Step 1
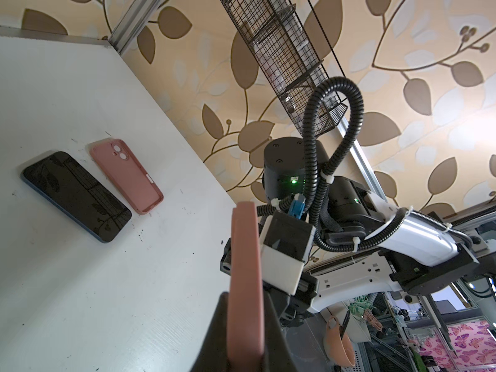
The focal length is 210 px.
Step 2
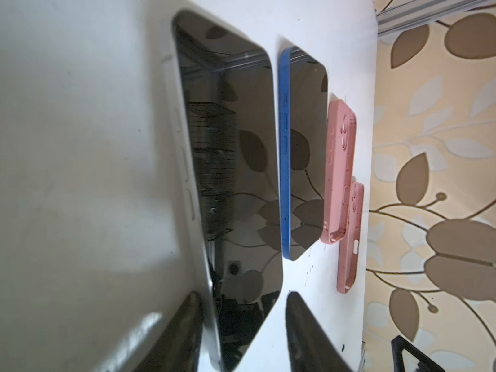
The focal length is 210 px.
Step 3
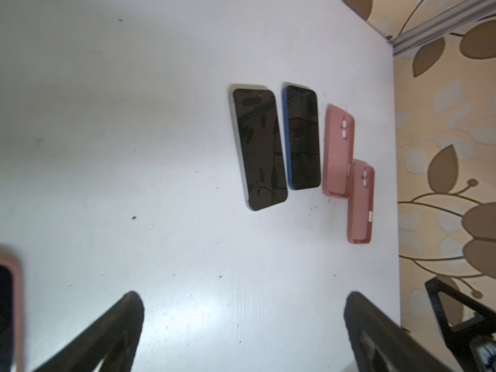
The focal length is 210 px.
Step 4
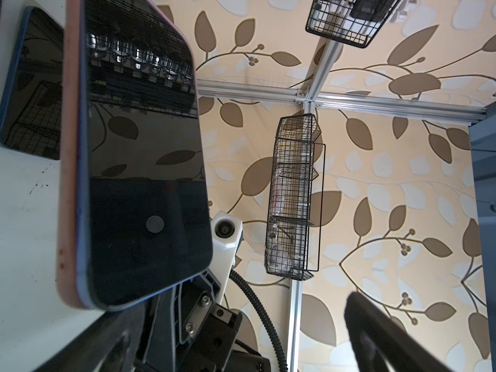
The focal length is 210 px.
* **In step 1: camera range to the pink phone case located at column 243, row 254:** 7.7 cm
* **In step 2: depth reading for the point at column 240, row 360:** 11.4 cm
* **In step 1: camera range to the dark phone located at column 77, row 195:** 32.0 cm
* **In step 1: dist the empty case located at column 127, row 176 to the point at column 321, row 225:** 37.3 cm
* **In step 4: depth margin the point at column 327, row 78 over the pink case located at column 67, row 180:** 54.9 cm
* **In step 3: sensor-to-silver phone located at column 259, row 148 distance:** 27.3 cm
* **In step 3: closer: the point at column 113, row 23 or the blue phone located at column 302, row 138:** The point at column 113, row 23
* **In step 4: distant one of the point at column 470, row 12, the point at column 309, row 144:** The point at column 309, row 144
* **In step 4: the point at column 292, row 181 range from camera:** 61.8 cm
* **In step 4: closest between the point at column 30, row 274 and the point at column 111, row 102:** The point at column 111, row 102
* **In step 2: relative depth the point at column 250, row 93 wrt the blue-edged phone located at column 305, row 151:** -5.7 cm
